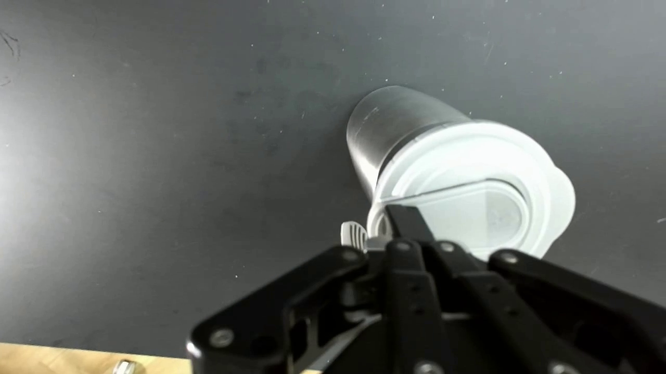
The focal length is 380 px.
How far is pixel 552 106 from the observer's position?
0.40 meters

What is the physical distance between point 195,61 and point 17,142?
0.21 meters

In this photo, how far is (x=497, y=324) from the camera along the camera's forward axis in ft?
0.28

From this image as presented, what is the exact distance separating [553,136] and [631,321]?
0.36 metres

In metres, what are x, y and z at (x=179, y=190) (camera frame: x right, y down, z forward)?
(-0.172, 0.002, 0.421)

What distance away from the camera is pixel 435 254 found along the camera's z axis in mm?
125

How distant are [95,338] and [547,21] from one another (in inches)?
24.67

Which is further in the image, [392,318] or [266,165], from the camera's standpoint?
[266,165]

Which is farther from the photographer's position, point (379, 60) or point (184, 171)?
point (184, 171)

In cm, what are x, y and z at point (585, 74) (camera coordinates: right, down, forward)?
(25.3, -11.6, 38.7)

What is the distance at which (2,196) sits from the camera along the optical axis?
420 millimetres

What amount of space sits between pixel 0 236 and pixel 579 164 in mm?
653

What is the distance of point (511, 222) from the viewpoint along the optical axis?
17.4 cm

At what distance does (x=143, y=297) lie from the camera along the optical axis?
463 millimetres

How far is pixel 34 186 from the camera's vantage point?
41.7cm

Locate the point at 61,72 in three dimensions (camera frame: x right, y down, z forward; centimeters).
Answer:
(-27.3, -11.6, 38.1)

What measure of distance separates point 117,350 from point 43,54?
1.172ft

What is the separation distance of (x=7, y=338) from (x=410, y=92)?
56.7cm

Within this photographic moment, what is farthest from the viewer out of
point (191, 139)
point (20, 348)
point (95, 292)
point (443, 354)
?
point (20, 348)

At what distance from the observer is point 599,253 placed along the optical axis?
45.1 centimetres

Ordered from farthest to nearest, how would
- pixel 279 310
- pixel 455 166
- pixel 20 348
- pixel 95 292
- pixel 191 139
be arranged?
pixel 20 348 → pixel 95 292 → pixel 191 139 → pixel 455 166 → pixel 279 310

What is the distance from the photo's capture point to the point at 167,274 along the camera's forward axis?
454mm

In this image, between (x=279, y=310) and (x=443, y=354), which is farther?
(x=279, y=310)
